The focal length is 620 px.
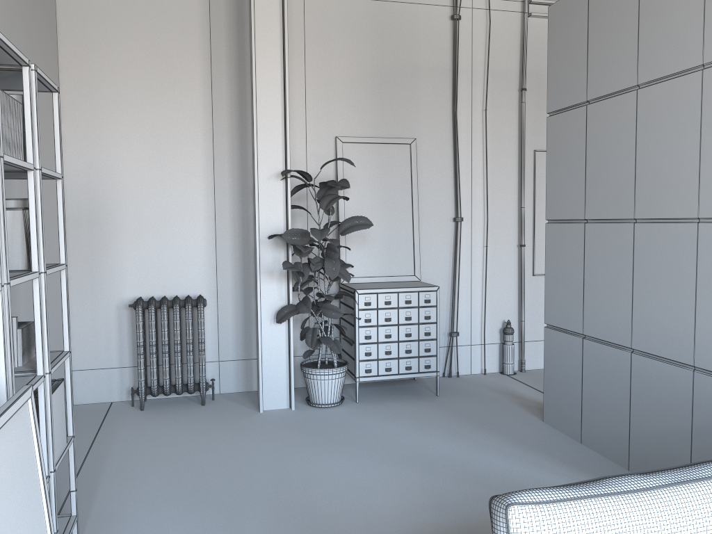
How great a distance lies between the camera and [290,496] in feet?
12.0

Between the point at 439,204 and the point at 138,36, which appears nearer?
the point at 138,36

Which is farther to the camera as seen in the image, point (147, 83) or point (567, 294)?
point (147, 83)

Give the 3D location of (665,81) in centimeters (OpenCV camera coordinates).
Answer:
(179, -108, 357)

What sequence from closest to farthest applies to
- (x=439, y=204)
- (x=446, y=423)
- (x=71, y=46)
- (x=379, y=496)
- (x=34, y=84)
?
(x=34, y=84) → (x=379, y=496) → (x=446, y=423) → (x=71, y=46) → (x=439, y=204)

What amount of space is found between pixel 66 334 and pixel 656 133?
3.43m

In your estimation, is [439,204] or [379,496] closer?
[379,496]

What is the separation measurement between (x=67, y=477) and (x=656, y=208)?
4.03m

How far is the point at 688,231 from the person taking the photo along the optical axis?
11.2 ft

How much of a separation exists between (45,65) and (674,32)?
4.48 meters

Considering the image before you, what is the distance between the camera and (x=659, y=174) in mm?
3633

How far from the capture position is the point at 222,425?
494cm

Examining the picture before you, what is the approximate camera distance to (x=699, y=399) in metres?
3.38

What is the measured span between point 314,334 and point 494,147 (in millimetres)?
2824

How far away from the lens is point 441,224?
6.32m

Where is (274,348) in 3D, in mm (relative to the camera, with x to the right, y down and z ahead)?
(-705, 699, 5322)

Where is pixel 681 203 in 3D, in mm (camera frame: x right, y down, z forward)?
(1834, -358, 3472)

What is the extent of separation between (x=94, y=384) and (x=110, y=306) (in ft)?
2.39

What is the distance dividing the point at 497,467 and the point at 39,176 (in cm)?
318

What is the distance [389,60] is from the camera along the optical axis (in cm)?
606

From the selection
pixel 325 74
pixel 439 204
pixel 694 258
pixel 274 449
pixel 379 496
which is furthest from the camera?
pixel 439 204

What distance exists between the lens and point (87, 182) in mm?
5457

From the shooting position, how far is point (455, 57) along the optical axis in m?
6.17
